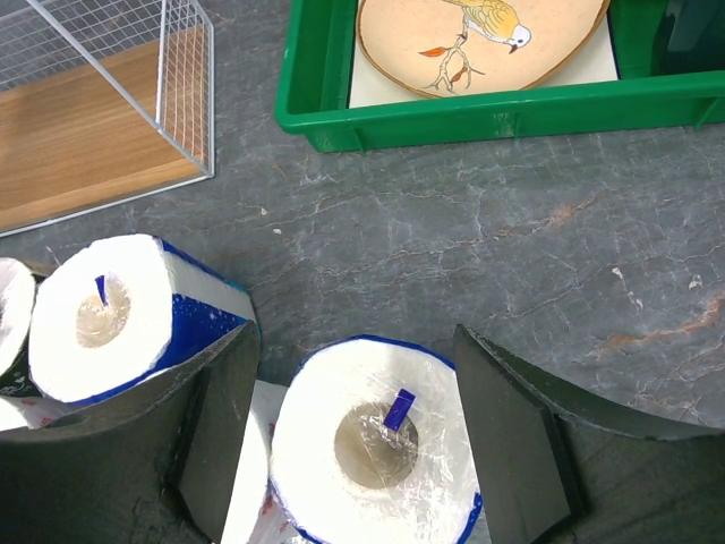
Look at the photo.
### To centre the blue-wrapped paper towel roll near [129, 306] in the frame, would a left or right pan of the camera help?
left

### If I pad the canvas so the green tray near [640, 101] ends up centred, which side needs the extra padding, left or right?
right

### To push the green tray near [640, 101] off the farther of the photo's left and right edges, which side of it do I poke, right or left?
right

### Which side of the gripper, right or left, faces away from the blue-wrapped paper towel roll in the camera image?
right

